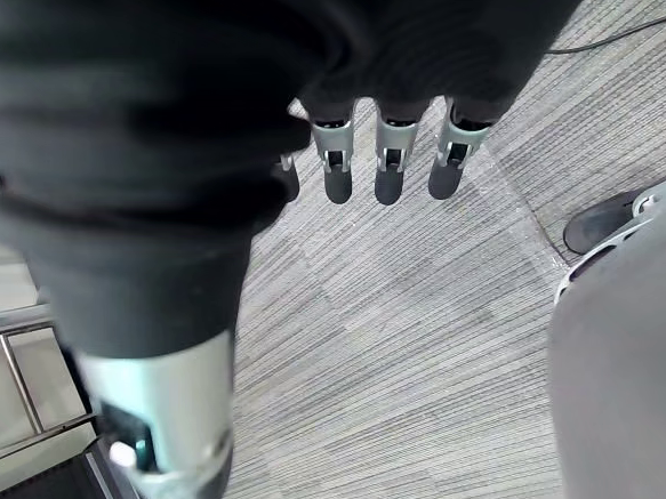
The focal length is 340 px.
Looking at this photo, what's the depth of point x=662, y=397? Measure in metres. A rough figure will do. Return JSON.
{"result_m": 0.11}
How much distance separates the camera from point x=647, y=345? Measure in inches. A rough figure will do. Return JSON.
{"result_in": 5}
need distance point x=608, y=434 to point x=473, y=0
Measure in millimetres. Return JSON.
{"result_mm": 156}
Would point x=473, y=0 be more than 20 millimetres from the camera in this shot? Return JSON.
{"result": true}
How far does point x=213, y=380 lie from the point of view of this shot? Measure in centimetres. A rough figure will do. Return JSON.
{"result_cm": 7}
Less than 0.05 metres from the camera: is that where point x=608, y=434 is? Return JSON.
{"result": false}
